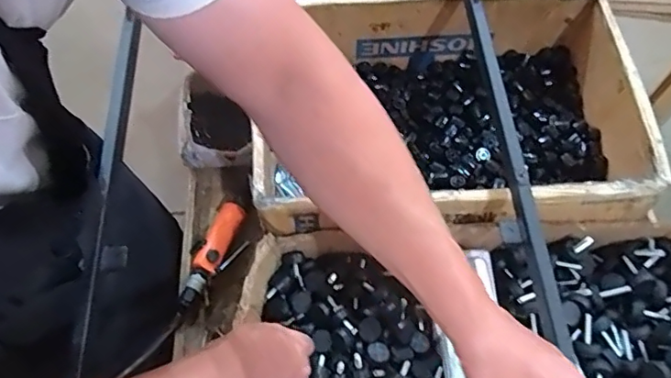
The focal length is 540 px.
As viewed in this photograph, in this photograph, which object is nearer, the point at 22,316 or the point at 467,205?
the point at 22,316

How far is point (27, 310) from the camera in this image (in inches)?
18.72

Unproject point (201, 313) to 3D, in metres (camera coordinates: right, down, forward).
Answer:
(-0.200, 0.185, 0.803)

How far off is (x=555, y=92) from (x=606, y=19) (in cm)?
13.7

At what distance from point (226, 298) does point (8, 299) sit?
39.9 cm

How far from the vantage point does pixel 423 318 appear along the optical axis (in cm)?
70.5

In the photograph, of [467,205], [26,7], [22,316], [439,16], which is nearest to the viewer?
[26,7]

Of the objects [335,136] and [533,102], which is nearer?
[335,136]

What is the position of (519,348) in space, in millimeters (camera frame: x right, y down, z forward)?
(139, 120, 408)

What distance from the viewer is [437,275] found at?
42.4 cm

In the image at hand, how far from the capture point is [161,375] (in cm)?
45.1

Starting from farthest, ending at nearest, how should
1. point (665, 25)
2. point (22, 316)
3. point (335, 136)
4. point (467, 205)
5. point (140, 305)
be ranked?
point (665, 25) > point (140, 305) > point (467, 205) > point (22, 316) > point (335, 136)

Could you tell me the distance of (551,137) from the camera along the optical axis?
2.737 ft

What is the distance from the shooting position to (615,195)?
2.180ft

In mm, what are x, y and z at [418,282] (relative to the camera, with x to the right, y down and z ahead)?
(66, 75, 433)

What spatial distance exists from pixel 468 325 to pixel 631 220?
404 millimetres

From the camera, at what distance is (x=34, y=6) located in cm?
32.0

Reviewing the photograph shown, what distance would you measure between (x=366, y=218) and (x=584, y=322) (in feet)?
1.292

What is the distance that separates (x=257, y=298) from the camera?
660mm

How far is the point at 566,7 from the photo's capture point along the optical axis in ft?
2.768

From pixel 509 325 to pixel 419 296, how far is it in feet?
0.235

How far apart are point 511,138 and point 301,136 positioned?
12.31 inches

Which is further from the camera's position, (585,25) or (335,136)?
(585,25)
